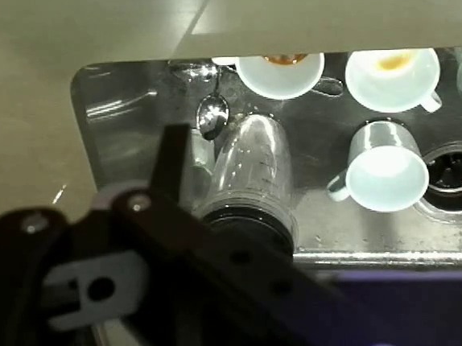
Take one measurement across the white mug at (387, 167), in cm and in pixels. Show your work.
Actual span ≈ 9.8 cm
Edges: (366, 207), (407, 130)
Span in the image = √((407 - 366)² + (207 - 130)²) = 87 px
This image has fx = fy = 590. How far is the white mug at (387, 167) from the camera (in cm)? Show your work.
Depth = focal length · actual span / span in the image = 590 · 9.8 / 87 = 66.5 cm
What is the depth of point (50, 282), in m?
0.100
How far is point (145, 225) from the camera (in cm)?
10.9
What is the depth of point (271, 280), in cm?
8.7
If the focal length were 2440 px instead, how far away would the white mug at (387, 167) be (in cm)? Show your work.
Depth = focal length · actual span / span in the image = 2440 · 9.8 / 87 = 274.9 cm
